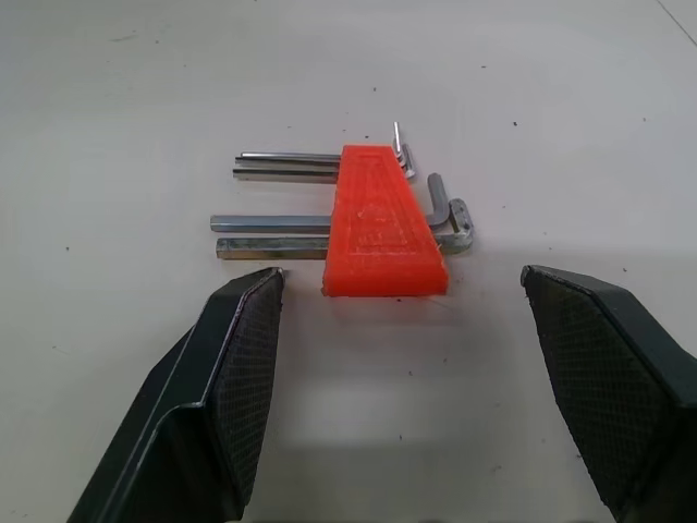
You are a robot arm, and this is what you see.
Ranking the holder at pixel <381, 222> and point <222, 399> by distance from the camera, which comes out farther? holder at pixel <381, 222>
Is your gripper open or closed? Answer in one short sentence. My gripper is open.
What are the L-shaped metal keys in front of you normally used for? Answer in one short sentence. They are used for turning screws and bolts with hexagonal sockets.
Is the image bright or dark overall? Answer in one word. Bright
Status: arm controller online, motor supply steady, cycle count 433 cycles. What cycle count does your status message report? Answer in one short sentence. The status message reports 433 cycles.
